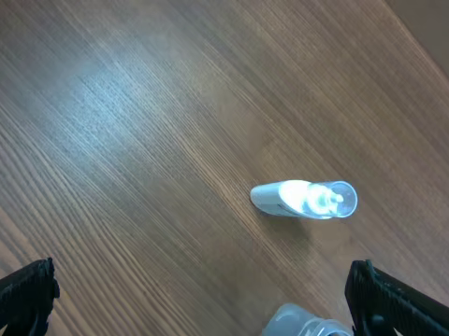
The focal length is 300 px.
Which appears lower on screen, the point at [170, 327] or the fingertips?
The point at [170, 327]
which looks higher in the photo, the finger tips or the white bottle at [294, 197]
The white bottle at [294, 197]
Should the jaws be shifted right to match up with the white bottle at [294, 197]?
Yes
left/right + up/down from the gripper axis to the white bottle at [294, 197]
9 cm right, then 8 cm down
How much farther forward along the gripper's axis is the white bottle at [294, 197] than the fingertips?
Around 17 cm
